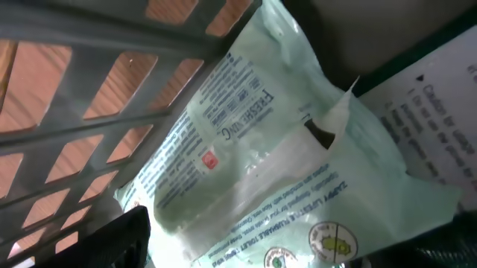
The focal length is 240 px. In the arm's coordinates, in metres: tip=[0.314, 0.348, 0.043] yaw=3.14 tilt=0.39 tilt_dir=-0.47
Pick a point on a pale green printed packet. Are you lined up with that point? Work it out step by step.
Pale green printed packet: pixel (268, 156)
Going straight down, the gripper lands at: (238, 219)
Gap right in the image ≈ 0.013 m
Gap up in the image ≈ 0.031 m
Image right, in the arm's axes = (cos(yaw), sin(yaw)) = (cos(3.14), sin(3.14)) = (-1.000, 0.002)
Image up, in the arm's axes = (-sin(yaw), cos(yaw)) = (-0.002, -1.000)
Move = gap right * image right + gap up * image up = 0.013 * (-1.000, 0.002) + 0.031 * (-0.002, -1.000) = (-0.013, -0.031) m
Target = tip + move = (0.314, 0.348) + (-0.013, -0.031) = (0.301, 0.317) m
Distance to move = sqrt((-0.013)^2 + (-0.031)^2) = 0.034 m
Lined up (within 0.02 m)? 0.034 >= 0.02, so no
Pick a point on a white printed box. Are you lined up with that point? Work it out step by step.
White printed box: pixel (440, 119)
Going straight down, the gripper lands at: (238, 219)
Gap right in the image ≈ 0.061 m
Gap up in the image ≈ 0.043 m
Image right, in the arm's axes = (cos(yaw), sin(yaw)) = (cos(3.14), sin(3.14)) = (-1.000, 0.002)
Image up, in the arm's axes = (-sin(yaw), cos(yaw)) = (-0.002, -1.000)
Move = gap right * image right + gap up * image up = 0.061 * (-1.000, 0.002) + 0.043 * (-0.002, -1.000) = (-0.061, -0.043) m
Target = tip + move = (0.314, 0.348) + (-0.061, -0.043) = (0.253, 0.305) m
Distance to move = sqrt((-0.061)^2 + (-0.043)^2) = 0.075 m
Lined up (within 0.02 m)? 0.075 >= 0.02, so no
